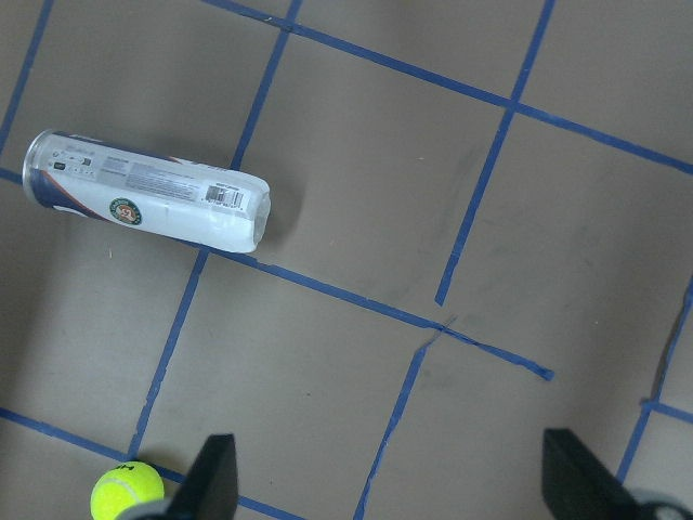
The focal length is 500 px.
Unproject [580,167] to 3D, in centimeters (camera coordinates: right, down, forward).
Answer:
(23.5, -9.5, 50.7)

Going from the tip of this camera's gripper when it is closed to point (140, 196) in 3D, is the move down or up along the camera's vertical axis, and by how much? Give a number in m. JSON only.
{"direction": "up", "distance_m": 0.115}

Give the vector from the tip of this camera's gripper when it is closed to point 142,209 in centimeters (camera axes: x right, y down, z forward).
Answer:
(-19.5, -10.4, 28.6)

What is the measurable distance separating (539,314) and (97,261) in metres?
0.456

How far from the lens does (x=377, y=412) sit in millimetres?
517

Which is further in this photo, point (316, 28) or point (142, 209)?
point (316, 28)

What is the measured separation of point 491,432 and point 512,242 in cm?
19.7

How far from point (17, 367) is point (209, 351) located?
0.203 meters

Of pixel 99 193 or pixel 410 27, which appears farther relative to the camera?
pixel 410 27

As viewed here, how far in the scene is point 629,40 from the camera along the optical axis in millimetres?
503

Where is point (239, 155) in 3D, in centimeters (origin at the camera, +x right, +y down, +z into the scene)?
(-11.0, -10.9, 51.3)

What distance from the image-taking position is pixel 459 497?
0.518 metres

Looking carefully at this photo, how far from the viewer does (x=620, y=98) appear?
0.504m

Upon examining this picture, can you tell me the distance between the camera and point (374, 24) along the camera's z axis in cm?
50.6

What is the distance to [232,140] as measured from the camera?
0.513m

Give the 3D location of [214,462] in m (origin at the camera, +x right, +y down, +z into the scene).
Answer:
(-0.034, 0.051, 0.128)

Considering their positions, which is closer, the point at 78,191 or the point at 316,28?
the point at 78,191

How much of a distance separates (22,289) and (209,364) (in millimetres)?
210

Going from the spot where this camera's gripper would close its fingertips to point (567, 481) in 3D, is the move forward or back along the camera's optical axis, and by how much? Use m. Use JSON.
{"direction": "back", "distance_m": 0.032}

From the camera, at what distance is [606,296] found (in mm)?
510

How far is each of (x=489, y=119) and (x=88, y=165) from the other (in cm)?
38.3

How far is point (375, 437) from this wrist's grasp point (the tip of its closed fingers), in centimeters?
37.8

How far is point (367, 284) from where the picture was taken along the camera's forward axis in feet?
1.686

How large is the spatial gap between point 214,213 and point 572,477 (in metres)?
0.373

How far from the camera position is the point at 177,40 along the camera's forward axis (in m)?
0.511
